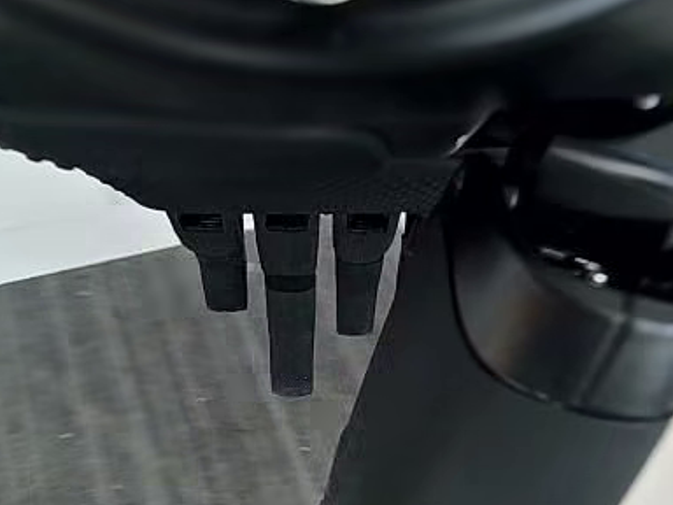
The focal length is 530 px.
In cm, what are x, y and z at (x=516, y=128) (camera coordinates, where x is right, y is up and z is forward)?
(2.1, 1.4, 6.2)

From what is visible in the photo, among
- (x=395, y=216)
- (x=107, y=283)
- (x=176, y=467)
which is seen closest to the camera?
(x=395, y=216)

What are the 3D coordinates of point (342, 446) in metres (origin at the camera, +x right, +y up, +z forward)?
(0.001, -0.034, 0.089)

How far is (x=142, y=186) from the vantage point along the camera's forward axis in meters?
0.076

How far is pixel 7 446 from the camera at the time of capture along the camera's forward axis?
48.9 cm

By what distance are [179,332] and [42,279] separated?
0.163 metres

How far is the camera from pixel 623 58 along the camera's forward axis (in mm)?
55

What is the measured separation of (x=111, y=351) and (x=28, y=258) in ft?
0.458

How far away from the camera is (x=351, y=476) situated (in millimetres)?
85

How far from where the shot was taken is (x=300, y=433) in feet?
1.811

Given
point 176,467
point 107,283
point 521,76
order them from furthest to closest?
point 107,283
point 176,467
point 521,76

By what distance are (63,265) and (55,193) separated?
0.108 metres

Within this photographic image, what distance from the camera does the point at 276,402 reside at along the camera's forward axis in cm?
56.7

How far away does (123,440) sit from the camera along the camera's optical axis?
51.2 cm

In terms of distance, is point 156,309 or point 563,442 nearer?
point 563,442

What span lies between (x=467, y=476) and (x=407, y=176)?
4.2cm

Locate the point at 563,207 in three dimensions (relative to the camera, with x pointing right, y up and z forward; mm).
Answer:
(27, 5, 63)

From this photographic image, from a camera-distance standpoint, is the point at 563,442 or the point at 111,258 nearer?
the point at 563,442

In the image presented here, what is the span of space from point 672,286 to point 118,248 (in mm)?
642

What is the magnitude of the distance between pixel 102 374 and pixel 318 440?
0.782 feet

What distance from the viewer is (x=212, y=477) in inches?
20.07

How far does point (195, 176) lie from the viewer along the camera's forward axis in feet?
0.243

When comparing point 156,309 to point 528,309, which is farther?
point 156,309
